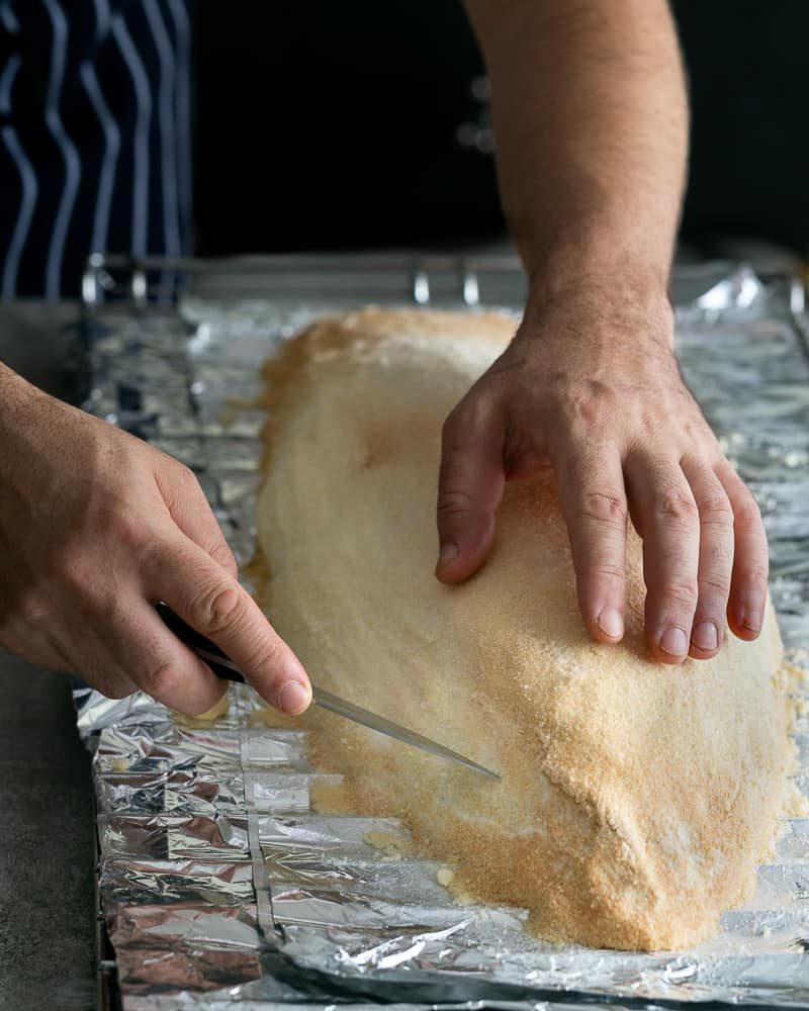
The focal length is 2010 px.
**distance from camera to the knife at (319, 695)? [centimeters] No need to be exact.**
81 centimetres

**camera to the golden brown crust at (502, 663) distance pls
[centimeters] No need to be exact.**
83 centimetres

**Tell me: the surface at (79, 134) or the surface at (294, 587), which is nearer the camera?**
the surface at (294, 587)

**Depth reading at the surface at (165, 421)? [centimeters] No need to be exact.**
109 centimetres

**Distance between the knife at (319, 695) and the golden brown crust at (502, 663) please
[centimeters] No need to be exact.**
8 centimetres

**How far is the surface at (294, 587) to the surface at (75, 73)? [centimeters] No need to be exact.**
39 centimetres

**distance from camera to the surface at (75, 73)? [centimeters] No need to be exact.**
118 centimetres

